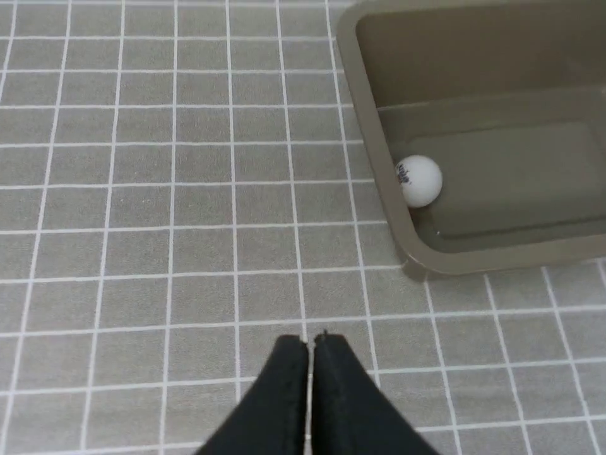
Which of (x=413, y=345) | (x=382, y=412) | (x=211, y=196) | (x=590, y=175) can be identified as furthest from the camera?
(x=590, y=175)

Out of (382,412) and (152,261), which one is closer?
(382,412)

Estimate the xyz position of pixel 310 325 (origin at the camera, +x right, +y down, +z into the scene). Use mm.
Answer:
(5, 70, 405)

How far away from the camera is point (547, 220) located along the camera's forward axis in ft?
1.521

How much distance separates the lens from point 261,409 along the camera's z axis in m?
0.085

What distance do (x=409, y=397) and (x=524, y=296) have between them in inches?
4.78

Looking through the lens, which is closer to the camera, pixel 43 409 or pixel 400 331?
pixel 43 409

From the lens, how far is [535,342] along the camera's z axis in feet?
1.357

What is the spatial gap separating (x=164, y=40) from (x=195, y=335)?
279 millimetres

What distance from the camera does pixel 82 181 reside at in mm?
444

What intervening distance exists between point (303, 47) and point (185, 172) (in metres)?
0.171

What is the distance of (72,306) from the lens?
39.5 cm

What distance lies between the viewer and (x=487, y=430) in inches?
15.00

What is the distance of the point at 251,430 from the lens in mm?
79

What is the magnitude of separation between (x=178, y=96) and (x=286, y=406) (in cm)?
44.2

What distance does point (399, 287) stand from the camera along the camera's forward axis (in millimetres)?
425

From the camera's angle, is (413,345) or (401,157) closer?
(413,345)

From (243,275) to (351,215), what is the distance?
0.100 meters

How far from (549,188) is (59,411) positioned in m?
0.406

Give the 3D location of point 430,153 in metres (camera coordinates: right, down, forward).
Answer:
(0.108, -0.063, 0.484)

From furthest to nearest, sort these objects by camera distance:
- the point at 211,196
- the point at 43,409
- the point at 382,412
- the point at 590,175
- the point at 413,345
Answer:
the point at 590,175 → the point at 211,196 → the point at 413,345 → the point at 43,409 → the point at 382,412

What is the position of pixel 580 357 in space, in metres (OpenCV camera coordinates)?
(0.199, 0.093, 0.412)

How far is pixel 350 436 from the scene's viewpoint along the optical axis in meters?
0.078
